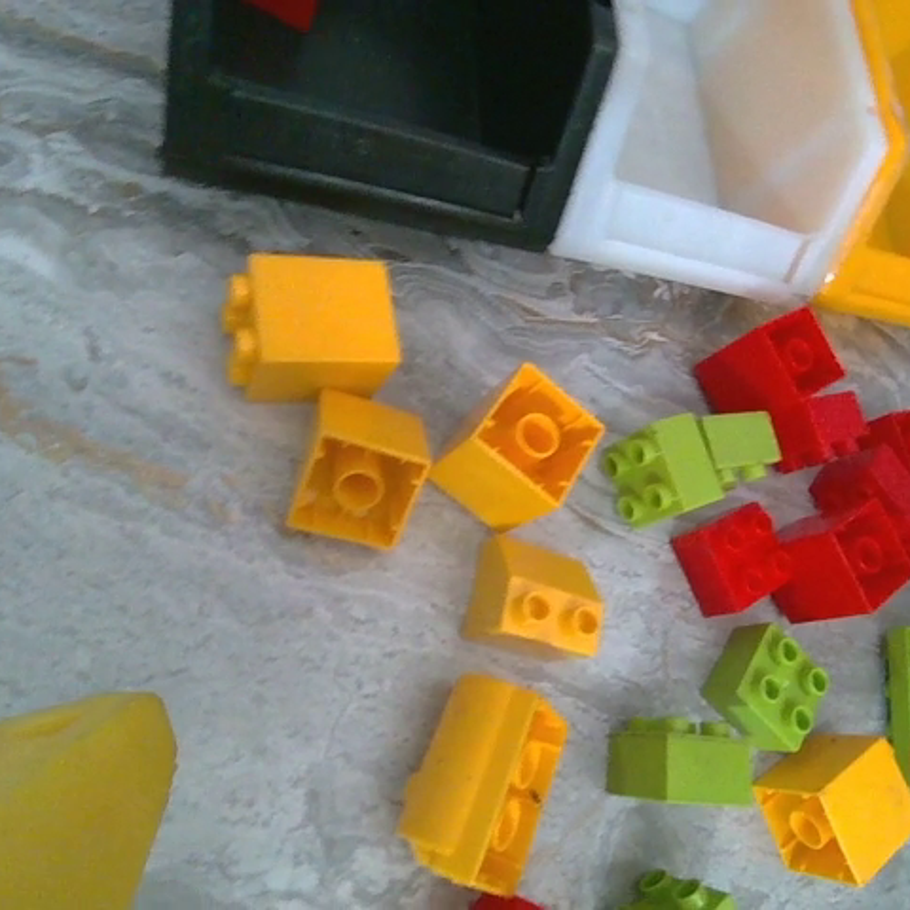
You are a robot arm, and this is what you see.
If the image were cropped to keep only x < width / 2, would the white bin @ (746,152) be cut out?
Yes.
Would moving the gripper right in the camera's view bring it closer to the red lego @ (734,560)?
Yes.
